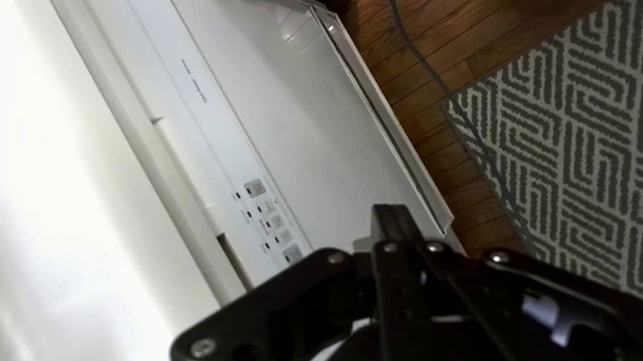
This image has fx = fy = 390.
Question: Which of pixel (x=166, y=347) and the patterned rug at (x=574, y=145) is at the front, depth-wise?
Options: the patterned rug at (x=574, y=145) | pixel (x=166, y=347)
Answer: pixel (x=166, y=347)

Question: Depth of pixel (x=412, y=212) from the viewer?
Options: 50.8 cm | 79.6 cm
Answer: 79.6 cm

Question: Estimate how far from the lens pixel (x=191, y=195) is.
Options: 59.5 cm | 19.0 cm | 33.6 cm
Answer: 33.6 cm

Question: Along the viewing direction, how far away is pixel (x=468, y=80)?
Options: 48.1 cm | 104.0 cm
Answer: 104.0 cm

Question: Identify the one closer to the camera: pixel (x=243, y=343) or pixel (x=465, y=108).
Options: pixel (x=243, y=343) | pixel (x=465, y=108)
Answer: pixel (x=243, y=343)

